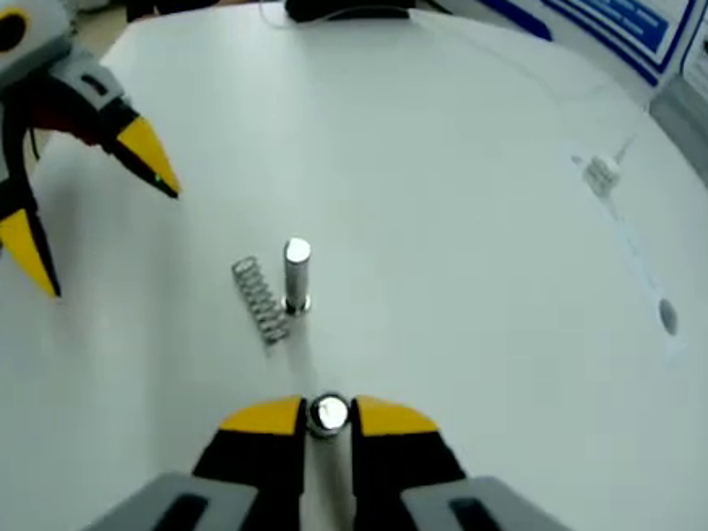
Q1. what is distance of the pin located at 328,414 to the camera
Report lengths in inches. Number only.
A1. 4.8

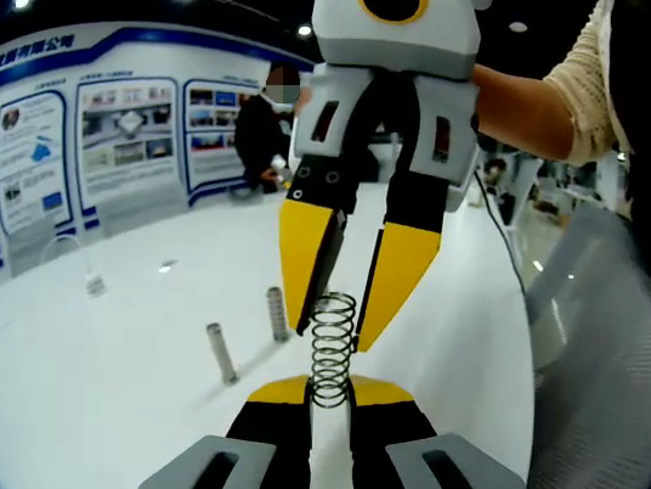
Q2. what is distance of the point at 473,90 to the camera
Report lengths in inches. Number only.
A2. 3.7

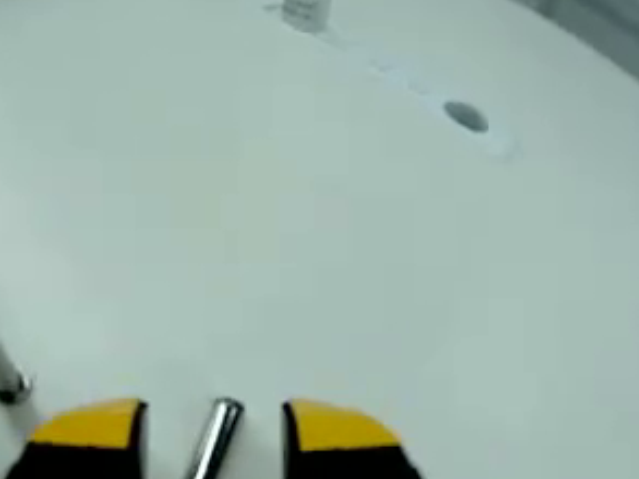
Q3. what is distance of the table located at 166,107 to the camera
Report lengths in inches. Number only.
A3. 10.3

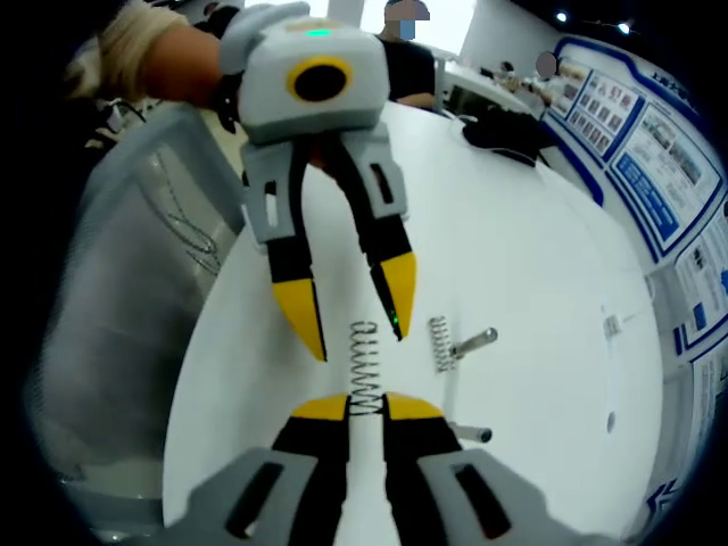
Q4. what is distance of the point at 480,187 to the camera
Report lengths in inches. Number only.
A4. 14.0

